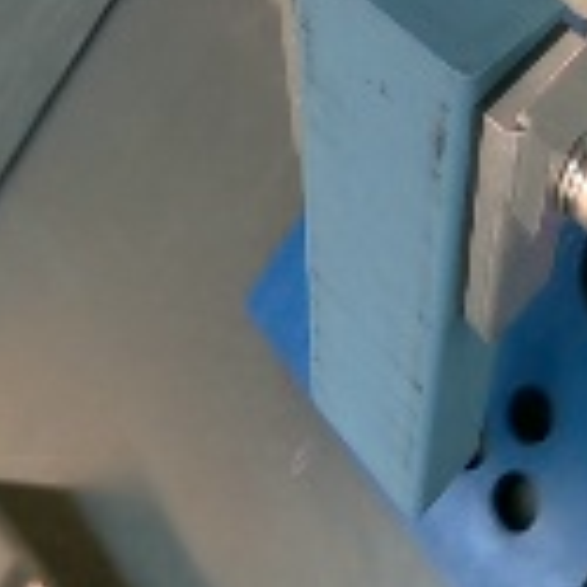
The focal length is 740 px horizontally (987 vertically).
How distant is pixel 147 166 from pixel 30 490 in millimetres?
148

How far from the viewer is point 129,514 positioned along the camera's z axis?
0.401m

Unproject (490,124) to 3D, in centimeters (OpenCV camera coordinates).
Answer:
(2.9, -1.9, 10.6)

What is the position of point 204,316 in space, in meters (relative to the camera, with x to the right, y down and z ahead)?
(-0.047, 0.010, 0.404)

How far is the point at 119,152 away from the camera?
0.447 m

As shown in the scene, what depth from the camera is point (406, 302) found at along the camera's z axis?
14.4cm

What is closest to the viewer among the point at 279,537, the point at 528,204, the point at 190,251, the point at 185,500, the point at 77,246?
the point at 528,204

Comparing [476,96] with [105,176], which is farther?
[105,176]

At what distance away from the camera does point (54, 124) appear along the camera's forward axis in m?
0.471

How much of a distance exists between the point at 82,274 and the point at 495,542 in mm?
272

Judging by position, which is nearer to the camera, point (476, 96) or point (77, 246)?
point (476, 96)

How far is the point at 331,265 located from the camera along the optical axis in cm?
16.0

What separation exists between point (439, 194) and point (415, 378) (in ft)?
0.143

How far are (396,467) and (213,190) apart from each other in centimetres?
25.8

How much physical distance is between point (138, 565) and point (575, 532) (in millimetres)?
231

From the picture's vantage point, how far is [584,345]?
27.5cm

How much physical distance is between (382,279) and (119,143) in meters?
0.330

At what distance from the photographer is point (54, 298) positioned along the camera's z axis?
1.466 feet

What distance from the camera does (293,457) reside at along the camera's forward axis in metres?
0.369

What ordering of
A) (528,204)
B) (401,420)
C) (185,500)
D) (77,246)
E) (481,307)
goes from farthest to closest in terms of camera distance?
(77,246) > (185,500) > (401,420) > (481,307) > (528,204)

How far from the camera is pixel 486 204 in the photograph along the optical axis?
11.4 cm

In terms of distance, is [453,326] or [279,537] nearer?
[453,326]

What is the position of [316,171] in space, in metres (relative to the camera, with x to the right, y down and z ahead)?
(0.005, -0.018, 0.146)
